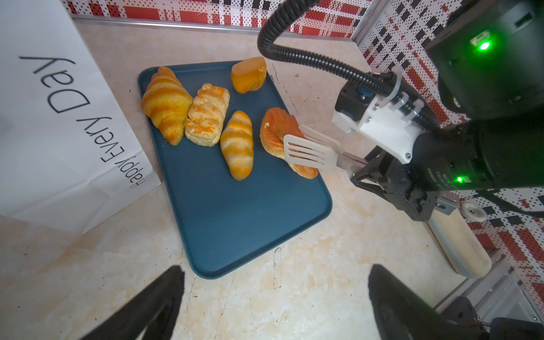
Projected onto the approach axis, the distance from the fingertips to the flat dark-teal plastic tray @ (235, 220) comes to 0.188 meters.
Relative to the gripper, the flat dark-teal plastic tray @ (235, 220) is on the left.
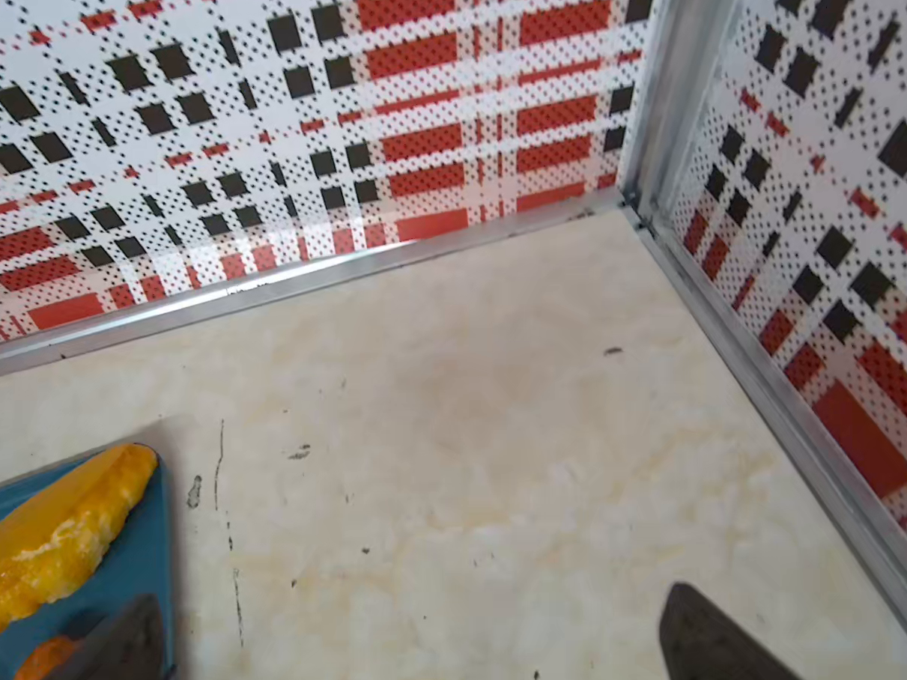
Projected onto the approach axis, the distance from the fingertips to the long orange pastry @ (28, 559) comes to 0.133 meters.
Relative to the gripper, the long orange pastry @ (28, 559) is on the left.
